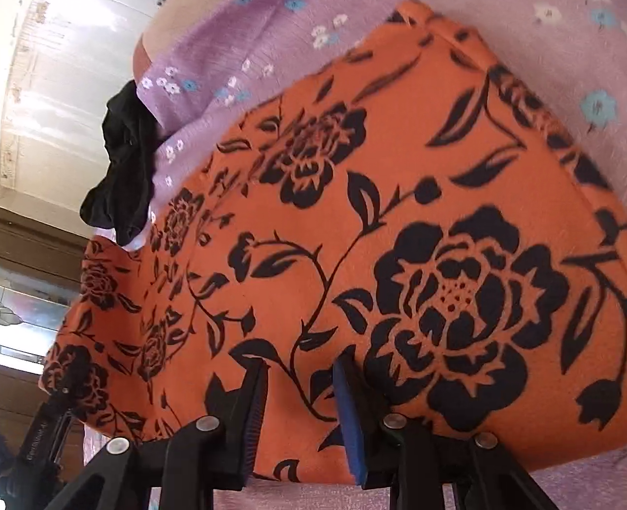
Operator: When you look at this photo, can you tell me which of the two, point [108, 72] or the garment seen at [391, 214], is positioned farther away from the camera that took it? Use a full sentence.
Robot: Of point [108, 72] and the garment seen at [391, 214], the more remote from the camera is point [108, 72].
